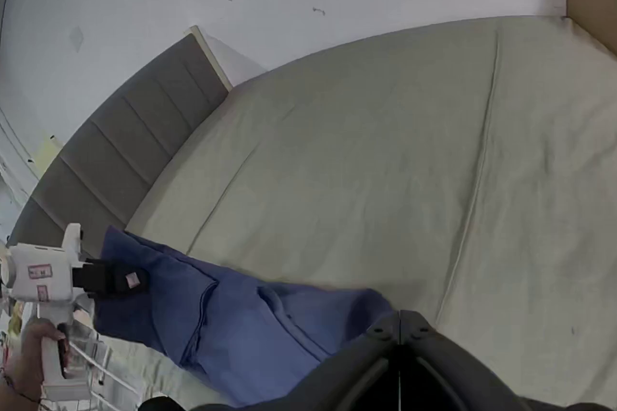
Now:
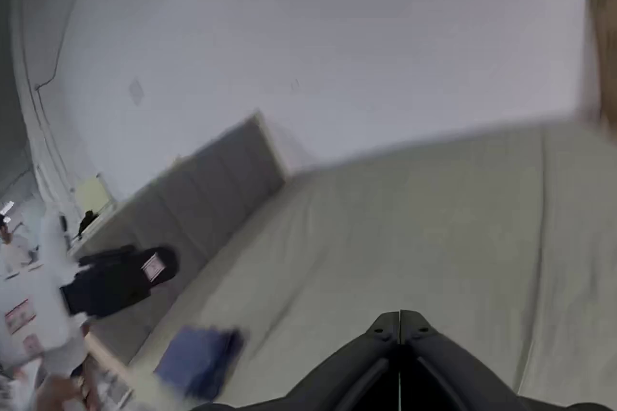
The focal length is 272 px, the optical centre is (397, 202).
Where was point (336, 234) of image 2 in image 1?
[268, 132]
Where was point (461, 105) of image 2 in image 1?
out of view
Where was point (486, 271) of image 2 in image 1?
[418, 150]
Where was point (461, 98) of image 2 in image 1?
out of view
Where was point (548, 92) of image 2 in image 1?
out of view
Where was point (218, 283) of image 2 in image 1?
[157, 204]
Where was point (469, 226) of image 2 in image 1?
[405, 108]
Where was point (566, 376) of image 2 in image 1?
[512, 269]
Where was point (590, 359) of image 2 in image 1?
[542, 251]
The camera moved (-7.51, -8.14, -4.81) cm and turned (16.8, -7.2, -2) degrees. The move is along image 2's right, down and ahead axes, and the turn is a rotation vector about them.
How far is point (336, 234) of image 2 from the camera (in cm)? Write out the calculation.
Match in image 1: (268, 132)
Lens distortion: too large to triangulate
Depth ≈ 75.2 cm
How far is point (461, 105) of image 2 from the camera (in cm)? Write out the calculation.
Match in image 1: out of view, so can't triangulate
Depth ≈ 101.9 cm
